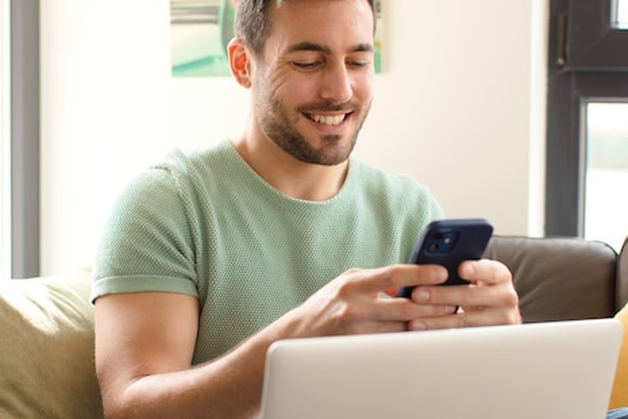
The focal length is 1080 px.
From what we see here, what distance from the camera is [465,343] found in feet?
3.56

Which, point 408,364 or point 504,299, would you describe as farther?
point 504,299

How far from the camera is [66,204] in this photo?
283cm

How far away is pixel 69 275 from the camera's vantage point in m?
1.98

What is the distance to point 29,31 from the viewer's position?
2769 mm

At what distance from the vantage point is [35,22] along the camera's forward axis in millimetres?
2792

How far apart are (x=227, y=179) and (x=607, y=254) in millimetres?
891

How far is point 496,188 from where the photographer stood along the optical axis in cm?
252

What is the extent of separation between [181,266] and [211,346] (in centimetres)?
13

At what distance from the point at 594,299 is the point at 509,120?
512 millimetres

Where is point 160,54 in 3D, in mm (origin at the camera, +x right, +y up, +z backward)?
(-390, 392, -2736)

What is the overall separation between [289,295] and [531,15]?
3.61 ft

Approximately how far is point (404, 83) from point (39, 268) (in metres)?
1.08

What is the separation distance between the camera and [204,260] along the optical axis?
1.67 meters

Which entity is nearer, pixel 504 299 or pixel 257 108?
pixel 504 299

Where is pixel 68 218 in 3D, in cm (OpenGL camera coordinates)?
(-64, -2, -283)

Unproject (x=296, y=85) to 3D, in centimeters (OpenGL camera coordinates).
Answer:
(-3, 20, -175)

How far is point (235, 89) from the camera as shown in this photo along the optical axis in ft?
8.80

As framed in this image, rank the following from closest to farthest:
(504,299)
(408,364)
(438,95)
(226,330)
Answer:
(408,364) < (504,299) < (226,330) < (438,95)

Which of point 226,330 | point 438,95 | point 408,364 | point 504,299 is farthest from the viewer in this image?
point 438,95

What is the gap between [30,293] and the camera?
1.80 metres

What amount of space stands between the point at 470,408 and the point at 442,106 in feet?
4.95
